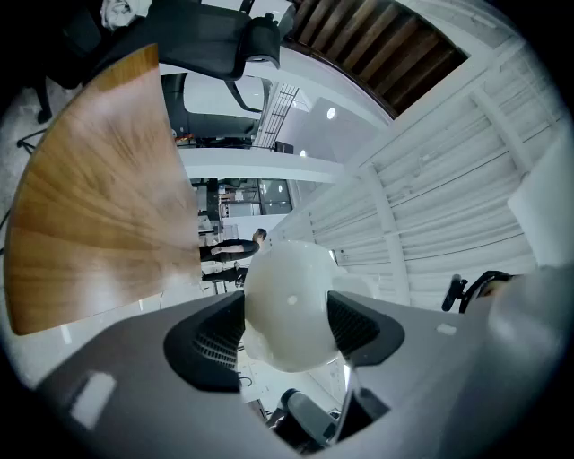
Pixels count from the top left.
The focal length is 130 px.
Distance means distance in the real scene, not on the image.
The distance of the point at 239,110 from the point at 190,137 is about 59.1 centimetres.
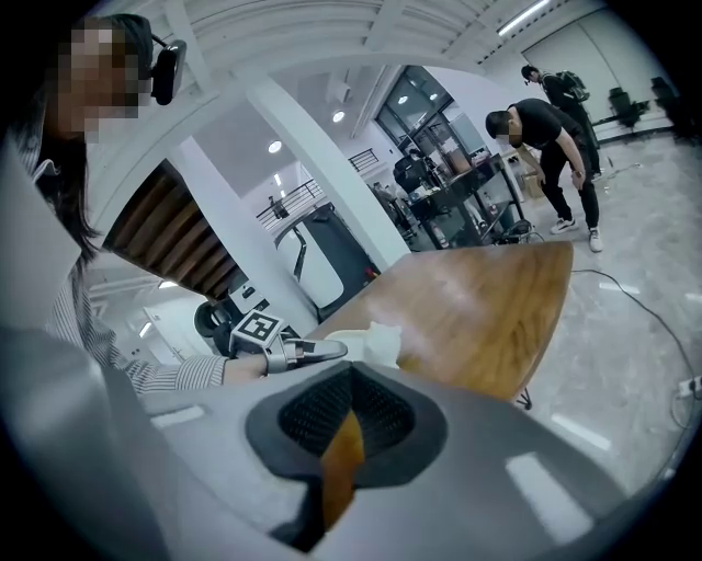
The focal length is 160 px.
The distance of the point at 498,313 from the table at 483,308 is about 3.1 centimetres.
